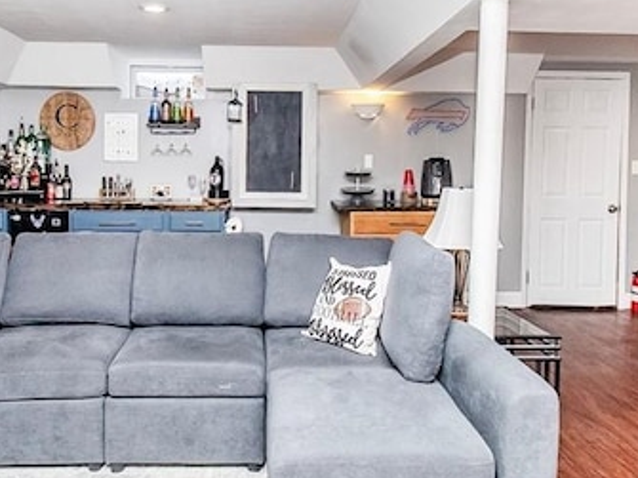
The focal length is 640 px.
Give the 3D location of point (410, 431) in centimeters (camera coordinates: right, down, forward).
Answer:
(28, 60, 207)

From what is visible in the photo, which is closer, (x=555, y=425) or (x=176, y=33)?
(x=555, y=425)

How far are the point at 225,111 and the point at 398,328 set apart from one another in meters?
3.91

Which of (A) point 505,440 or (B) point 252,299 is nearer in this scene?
(A) point 505,440

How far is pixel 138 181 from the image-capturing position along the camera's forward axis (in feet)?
19.8

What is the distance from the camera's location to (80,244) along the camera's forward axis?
3.35m

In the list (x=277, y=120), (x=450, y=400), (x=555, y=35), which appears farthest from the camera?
(x=277, y=120)

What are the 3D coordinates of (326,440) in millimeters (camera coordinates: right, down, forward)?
(19, 619, 2004)

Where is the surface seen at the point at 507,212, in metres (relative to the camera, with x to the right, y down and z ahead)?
(1.74, -0.25, 6.08)

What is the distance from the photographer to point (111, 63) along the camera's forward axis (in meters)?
5.64

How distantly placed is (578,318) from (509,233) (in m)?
0.95

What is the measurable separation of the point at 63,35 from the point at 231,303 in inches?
129

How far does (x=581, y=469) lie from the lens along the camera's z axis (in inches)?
115

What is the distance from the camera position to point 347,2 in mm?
4170

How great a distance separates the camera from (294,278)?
10.9 feet

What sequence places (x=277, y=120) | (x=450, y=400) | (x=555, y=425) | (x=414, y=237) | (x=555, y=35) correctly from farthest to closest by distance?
(x=277, y=120) > (x=555, y=35) > (x=414, y=237) > (x=450, y=400) > (x=555, y=425)

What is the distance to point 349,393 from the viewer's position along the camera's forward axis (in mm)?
2365

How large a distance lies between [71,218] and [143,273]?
242cm

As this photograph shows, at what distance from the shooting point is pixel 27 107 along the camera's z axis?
581cm

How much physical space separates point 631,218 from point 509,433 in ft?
16.0

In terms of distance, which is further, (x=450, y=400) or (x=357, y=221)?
(x=357, y=221)

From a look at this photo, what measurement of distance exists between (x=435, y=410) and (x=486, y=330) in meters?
0.77

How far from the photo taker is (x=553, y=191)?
20.0ft
